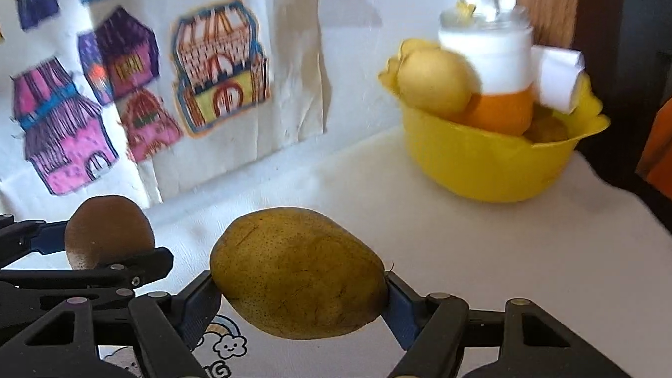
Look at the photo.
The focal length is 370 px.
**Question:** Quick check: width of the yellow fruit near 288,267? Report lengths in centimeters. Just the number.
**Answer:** 5.9

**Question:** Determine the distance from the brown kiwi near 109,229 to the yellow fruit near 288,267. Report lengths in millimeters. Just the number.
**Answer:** 128

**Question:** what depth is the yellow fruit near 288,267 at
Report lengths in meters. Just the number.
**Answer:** 0.115

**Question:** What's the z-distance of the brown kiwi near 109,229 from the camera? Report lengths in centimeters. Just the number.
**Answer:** 19.0

